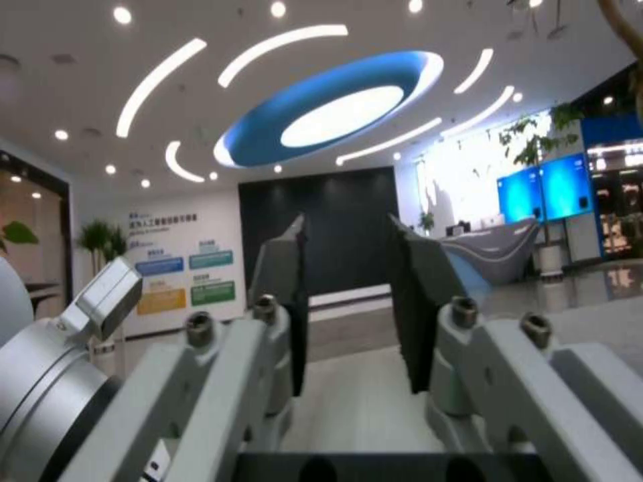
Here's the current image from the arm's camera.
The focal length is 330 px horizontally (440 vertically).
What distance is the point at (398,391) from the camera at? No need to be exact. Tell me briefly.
1.7 meters or so.
